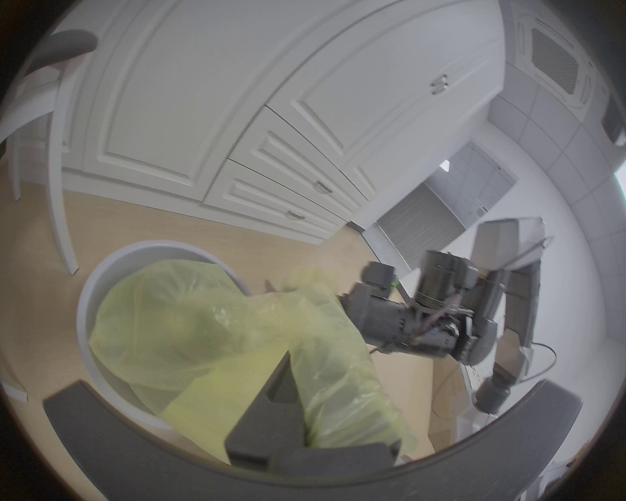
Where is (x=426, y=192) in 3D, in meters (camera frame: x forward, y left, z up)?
(5.234, -4.147, 2.129)

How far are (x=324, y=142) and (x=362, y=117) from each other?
0.555 feet

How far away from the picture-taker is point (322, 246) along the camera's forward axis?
1.223 meters

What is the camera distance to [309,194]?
702mm

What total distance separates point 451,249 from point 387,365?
1827 millimetres

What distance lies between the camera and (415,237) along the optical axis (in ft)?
17.854

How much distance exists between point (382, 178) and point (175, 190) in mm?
917

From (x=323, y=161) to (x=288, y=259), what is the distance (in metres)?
0.466

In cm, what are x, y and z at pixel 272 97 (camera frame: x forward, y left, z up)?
(33.1, 10.3, 39.2)

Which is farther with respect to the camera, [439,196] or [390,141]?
[439,196]

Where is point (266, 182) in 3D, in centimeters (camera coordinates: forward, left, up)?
(55.6, 16.3, 24.1)

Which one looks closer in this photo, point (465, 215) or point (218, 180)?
point (218, 180)

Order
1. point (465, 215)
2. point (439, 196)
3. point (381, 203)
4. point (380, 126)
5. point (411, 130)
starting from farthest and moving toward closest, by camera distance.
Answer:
point (439, 196) → point (465, 215) → point (381, 203) → point (411, 130) → point (380, 126)

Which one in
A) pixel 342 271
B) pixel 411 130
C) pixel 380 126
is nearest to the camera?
pixel 380 126

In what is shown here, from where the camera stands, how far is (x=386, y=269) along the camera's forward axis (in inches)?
7.70

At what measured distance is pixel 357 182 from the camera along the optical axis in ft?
2.516

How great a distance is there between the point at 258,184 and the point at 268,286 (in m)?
0.371

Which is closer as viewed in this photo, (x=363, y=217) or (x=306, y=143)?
(x=306, y=143)

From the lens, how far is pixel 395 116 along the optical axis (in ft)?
1.684

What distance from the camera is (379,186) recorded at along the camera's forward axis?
0.874 meters

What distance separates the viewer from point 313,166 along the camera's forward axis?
0.587 m

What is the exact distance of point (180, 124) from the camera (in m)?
0.280

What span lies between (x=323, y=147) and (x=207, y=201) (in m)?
0.443
